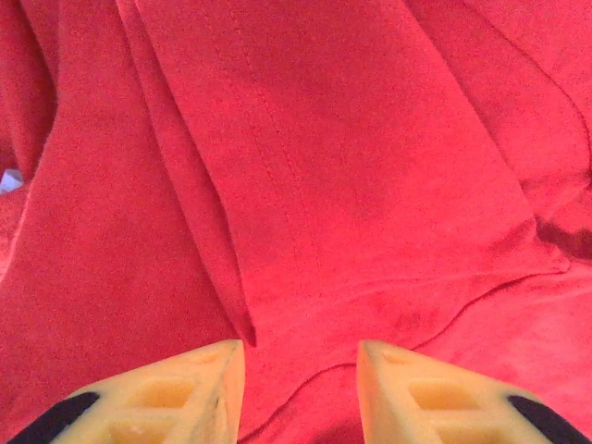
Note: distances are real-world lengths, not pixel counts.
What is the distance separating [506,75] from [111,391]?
0.442 feet

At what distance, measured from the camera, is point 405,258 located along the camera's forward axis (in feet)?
0.42

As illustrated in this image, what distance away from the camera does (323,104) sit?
108mm

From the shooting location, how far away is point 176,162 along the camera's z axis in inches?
4.21

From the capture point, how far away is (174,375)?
0.07 m

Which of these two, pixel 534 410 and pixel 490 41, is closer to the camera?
pixel 534 410

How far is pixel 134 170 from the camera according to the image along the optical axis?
0.11 m

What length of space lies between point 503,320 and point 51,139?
0.609 ft

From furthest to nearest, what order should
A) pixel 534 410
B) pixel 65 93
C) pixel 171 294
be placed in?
pixel 171 294 → pixel 65 93 → pixel 534 410

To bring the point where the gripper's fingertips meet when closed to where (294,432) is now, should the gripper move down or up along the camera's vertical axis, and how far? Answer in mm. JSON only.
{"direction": "down", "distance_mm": 63}

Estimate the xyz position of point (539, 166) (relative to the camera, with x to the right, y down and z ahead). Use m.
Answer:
(0.089, -0.020, 0.131)

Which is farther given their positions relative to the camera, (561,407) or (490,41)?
(561,407)

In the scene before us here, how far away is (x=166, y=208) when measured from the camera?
11.4 cm

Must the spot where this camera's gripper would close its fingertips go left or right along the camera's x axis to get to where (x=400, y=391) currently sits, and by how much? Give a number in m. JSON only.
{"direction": "right", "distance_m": 0.018}

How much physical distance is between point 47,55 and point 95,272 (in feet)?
0.21

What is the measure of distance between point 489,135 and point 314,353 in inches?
3.98

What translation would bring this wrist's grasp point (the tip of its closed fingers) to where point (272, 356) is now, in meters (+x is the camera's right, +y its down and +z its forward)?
(-0.010, 0.021, 0.041)

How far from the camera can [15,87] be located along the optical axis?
9.5cm

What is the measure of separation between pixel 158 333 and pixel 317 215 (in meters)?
0.07

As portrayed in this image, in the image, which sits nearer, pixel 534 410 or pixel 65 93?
pixel 534 410

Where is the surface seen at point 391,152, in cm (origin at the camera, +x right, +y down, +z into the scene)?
(3.0, -2.2, 11.6)

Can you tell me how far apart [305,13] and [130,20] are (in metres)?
0.05

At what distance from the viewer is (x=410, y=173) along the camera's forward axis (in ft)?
0.39

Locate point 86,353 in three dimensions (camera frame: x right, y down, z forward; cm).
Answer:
(-7.1, 4.5, 12.2)

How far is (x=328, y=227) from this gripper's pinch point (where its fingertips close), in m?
0.04

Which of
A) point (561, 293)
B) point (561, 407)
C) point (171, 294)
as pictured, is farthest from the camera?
point (561, 407)

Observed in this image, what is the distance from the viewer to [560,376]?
7.90 inches
